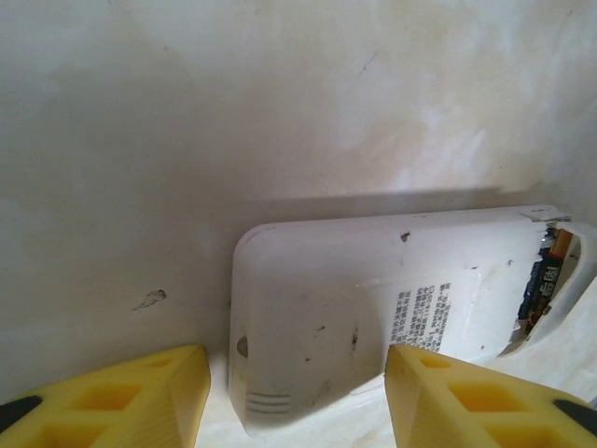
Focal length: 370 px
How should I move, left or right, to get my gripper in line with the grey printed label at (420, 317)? right
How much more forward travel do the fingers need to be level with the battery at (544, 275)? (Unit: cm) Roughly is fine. 3 cm
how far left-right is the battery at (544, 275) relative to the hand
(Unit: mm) 82 mm right
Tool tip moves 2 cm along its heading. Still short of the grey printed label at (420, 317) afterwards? no
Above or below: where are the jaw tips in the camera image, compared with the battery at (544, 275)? below
